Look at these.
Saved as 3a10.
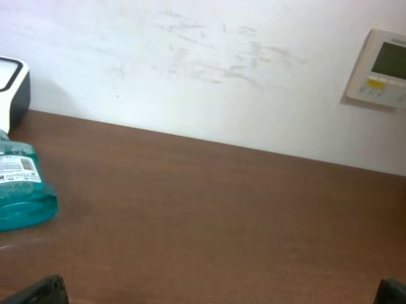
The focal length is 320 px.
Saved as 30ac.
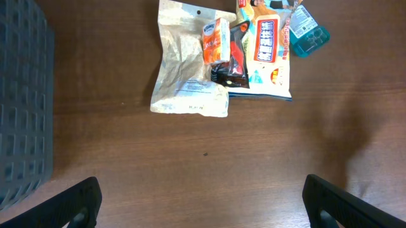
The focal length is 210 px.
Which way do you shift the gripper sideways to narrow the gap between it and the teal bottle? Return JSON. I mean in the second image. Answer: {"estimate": "right"}
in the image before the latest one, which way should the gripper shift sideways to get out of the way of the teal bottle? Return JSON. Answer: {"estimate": "right"}
